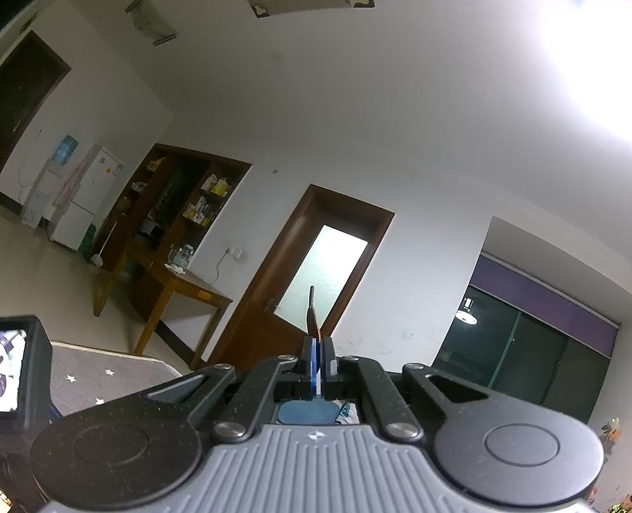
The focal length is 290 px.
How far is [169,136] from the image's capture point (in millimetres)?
3865

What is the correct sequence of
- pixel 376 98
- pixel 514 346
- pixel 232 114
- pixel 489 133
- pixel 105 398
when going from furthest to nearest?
pixel 232 114
pixel 514 346
pixel 376 98
pixel 489 133
pixel 105 398

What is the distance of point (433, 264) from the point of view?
212.4 cm

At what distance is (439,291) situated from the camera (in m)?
2.053

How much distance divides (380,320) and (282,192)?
153.9cm

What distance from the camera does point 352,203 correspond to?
251.2cm

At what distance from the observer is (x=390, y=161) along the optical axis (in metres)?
2.494

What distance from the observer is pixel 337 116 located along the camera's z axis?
229.3 centimetres

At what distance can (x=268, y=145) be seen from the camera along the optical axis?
3.038 metres

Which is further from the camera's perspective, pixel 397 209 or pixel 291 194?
pixel 291 194

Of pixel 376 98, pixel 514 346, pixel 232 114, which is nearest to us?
pixel 376 98

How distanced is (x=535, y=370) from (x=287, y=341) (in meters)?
2.445

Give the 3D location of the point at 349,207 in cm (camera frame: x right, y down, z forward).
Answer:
(29.5, -57.9, 254.8)

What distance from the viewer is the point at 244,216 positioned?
111.21 inches

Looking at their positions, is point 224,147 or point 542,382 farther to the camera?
point 224,147

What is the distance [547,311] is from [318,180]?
8.667 feet

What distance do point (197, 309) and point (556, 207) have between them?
3302mm

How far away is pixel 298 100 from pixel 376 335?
2.103m

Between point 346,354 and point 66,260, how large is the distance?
3.387m

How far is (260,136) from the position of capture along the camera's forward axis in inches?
123.14

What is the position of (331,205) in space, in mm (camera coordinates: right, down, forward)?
(138, -630, 2700)

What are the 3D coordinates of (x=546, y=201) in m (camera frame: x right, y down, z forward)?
(1.819, -0.566, 1.735)

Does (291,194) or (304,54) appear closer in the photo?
(304,54)
